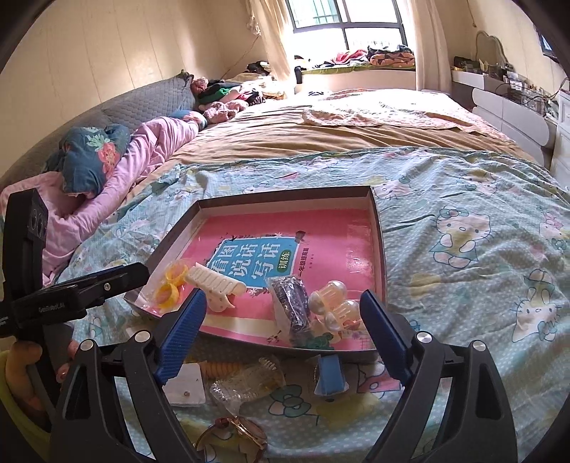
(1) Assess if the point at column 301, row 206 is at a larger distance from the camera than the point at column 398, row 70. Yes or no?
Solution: no
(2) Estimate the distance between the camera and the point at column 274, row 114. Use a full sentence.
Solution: The camera sees the point at column 274, row 114 at a depth of 1.058 metres.
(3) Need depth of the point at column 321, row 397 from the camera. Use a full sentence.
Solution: Seen from the camera, the point at column 321, row 397 lies at a depth of 0.142 metres.
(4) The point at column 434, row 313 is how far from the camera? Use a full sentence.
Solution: Looking through the camera, the point at column 434, row 313 is about 0.164 metres away.
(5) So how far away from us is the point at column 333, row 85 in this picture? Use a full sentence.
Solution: Looking through the camera, the point at column 333, row 85 is about 2.205 metres away.
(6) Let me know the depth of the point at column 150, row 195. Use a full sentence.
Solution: The point at column 150, row 195 has a depth from the camera of 0.615 metres.
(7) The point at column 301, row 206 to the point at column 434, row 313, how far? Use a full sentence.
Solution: Between the point at column 301, row 206 and the point at column 434, row 313, the distance is 0.240 metres.
